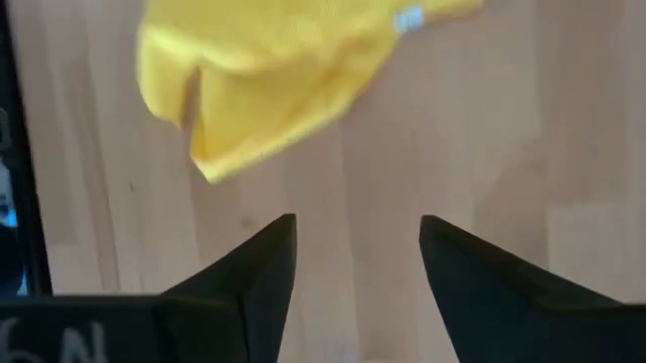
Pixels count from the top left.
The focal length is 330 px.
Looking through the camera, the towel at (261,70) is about 10.7 inches away.
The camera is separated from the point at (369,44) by 9.9 inches.
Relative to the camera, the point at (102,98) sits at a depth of 12.3 inches.
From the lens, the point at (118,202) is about 12.5 inches away.
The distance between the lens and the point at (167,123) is 11.8 inches.
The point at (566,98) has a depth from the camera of 8.9 inches.
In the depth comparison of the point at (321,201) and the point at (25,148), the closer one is the point at (321,201).
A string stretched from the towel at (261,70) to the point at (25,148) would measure 10.8 inches.
